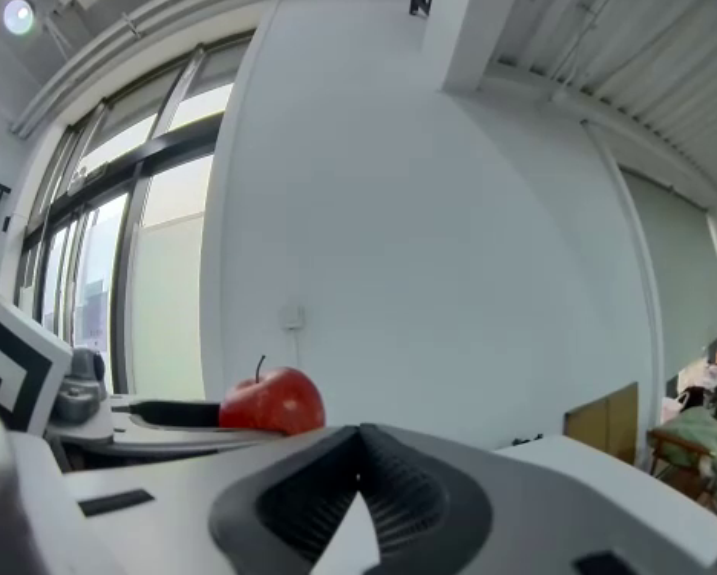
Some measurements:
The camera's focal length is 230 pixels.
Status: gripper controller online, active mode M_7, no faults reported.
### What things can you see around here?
A red apple, gripper fingers, a black-and-white marker, windows, a white wall and a brown panel.

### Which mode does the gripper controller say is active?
The gripper controller reports that mode M_7 is active.

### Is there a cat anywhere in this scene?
No, there isn't.

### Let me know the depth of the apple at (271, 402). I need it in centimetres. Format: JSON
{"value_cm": 13.6}

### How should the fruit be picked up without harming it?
Grip it gently around its sides, using just enough force to hold it without bruising the skin.

